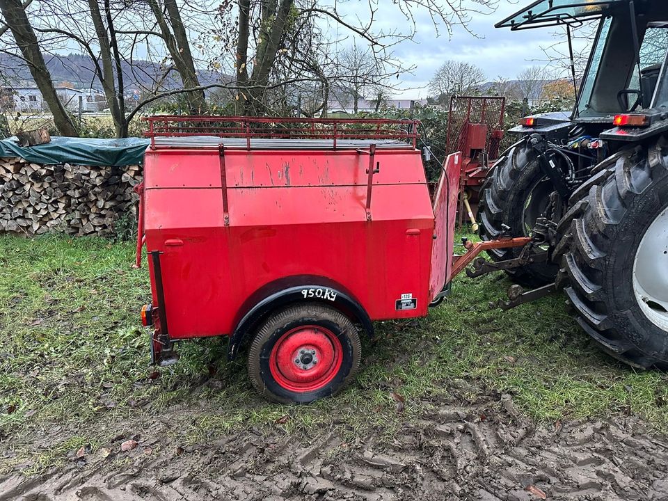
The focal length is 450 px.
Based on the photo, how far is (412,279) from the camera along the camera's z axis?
9.30ft

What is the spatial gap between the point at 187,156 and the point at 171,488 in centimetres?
172

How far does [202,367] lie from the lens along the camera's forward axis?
3.13 meters

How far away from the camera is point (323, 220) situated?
258 cm

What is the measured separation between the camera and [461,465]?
227 cm

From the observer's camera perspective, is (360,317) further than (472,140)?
No

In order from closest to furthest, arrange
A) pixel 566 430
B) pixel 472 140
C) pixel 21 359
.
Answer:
pixel 566 430 → pixel 21 359 → pixel 472 140

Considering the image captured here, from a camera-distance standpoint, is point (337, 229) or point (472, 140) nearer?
point (337, 229)

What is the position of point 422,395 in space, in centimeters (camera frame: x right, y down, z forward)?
(56, 91, 284)

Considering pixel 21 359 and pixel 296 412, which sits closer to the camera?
pixel 296 412

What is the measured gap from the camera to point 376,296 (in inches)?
111

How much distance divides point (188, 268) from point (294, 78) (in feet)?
17.9

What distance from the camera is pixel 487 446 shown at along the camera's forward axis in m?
2.39

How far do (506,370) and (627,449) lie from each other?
831 mm

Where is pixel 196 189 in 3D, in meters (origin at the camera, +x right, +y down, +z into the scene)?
(-0.76, -0.34, 2.51)

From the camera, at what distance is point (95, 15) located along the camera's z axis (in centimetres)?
662

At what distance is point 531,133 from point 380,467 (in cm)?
307

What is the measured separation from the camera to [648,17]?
3.43 metres

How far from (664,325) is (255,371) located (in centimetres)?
261

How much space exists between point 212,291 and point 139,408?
907 mm

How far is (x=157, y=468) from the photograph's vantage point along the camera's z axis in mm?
2303

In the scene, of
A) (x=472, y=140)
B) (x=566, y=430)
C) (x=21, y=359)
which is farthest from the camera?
(x=472, y=140)

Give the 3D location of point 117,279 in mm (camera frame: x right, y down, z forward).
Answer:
(-2283, 305, 4793)
